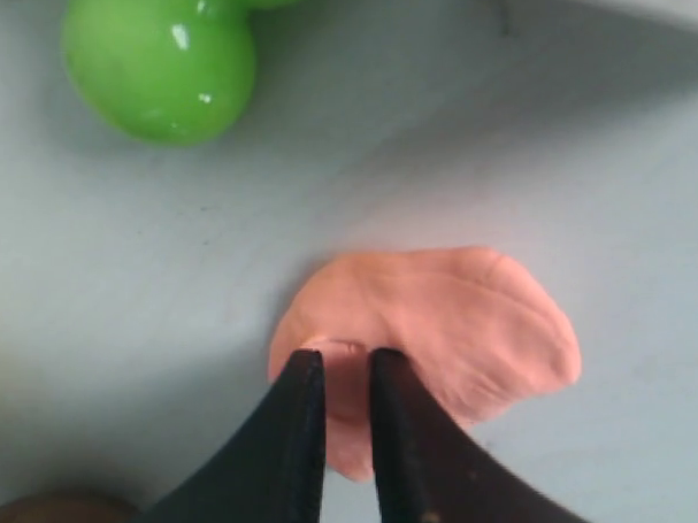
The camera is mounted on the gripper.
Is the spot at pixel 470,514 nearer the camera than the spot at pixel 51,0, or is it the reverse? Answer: spot at pixel 470,514
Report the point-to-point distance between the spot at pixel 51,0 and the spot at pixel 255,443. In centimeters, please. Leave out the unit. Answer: 9.5
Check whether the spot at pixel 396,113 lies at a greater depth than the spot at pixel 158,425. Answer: no
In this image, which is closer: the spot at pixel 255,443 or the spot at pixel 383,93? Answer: spot at pixel 255,443
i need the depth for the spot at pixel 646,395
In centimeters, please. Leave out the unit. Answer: 13.3
